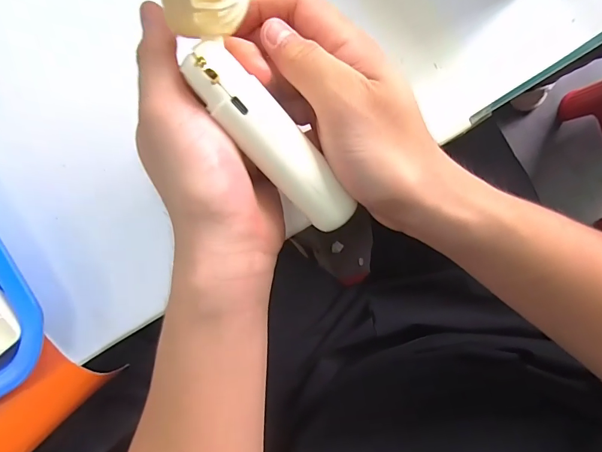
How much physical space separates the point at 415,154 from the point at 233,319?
0.398 ft

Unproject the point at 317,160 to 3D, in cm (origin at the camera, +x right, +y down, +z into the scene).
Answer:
(0.8, -3.1, 19.3)

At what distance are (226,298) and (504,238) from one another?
0.455ft

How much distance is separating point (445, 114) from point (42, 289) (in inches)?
12.58

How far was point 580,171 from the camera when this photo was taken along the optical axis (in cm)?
94.7

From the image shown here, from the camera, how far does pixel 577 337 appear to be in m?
0.246

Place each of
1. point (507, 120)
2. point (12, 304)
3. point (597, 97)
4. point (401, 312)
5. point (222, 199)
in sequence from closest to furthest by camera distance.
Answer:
point (222, 199), point (12, 304), point (401, 312), point (597, 97), point (507, 120)

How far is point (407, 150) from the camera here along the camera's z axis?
18.2 centimetres

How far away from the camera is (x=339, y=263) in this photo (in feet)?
2.865

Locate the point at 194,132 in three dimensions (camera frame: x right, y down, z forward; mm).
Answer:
(-46, -40, 174)

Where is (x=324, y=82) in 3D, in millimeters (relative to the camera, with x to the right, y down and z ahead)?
(11, -64, 179)

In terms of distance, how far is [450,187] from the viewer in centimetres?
19.3

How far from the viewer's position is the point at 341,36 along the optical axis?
0.637ft

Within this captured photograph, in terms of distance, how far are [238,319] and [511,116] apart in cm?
98.5

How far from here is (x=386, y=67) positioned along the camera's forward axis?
182 millimetres

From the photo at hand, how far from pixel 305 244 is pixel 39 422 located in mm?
579

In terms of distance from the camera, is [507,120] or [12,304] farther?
[507,120]

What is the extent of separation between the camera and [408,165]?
0.601 ft

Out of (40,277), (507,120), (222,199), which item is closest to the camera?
(222,199)

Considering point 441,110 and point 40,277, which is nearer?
point 441,110

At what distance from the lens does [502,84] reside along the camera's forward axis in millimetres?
268

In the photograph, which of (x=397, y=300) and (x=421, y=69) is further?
(x=397, y=300)

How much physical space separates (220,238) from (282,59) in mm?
90
